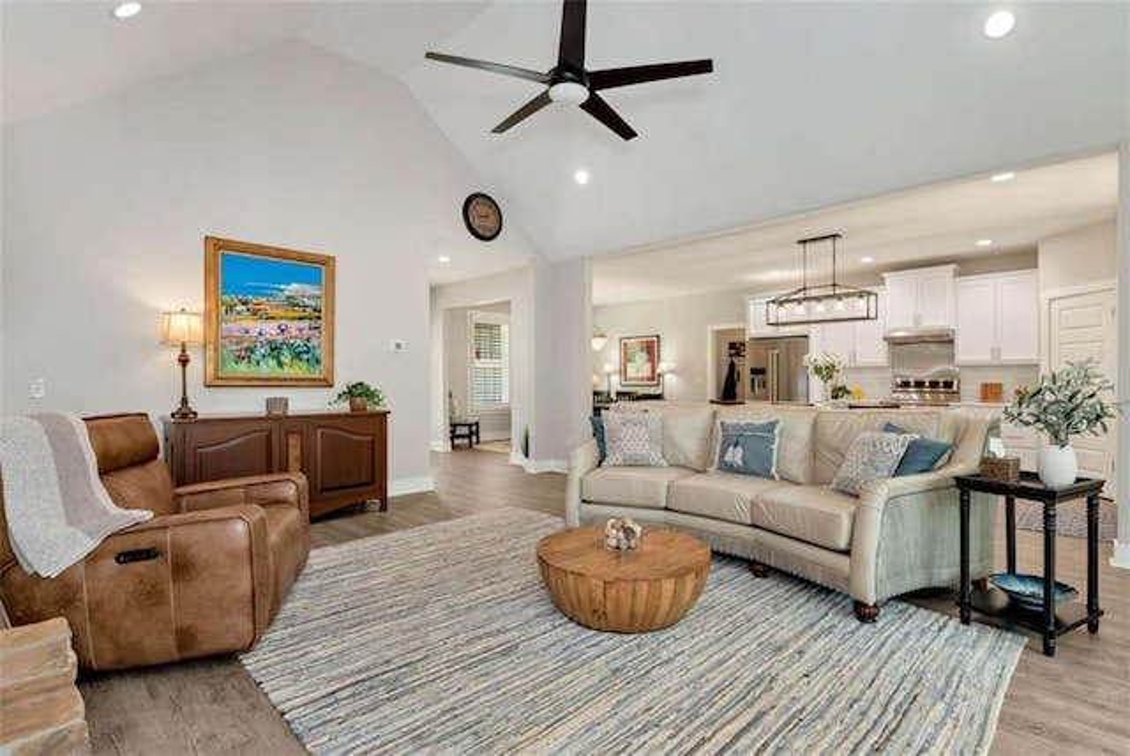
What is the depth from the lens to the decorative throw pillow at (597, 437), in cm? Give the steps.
Edge pixels: (593, 415), (602, 463)
True size across the line of sight ≈ 37.5 cm
Size in the image = √((602 - 593)² + (463 - 415)²) = 49 px
Focal length ≈ 570 px
Distance from the camera = focal length × true size / size in the image = 570 × 37.5 / 49 = 436.2 cm
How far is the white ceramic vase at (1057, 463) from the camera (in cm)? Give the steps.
Edge pixels: (1057, 444), (1057, 489)
True size across the line of sight ≈ 19.4 cm
Size in the image = 489 - 444 = 45 px
Distance from the camera = focal length × true size / size in the image = 570 × 19.4 / 45 = 245.7 cm
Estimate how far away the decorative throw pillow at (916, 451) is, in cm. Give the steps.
Edge pixels: (882, 429), (951, 448)
True size across the line of sight ≈ 37.5 cm
Size in the image = √((951 - 882)² + (448 - 429)²) = 72 px
Distance from the camera = focal length × true size / size in the image = 570 × 37.5 / 72 = 296.9 cm
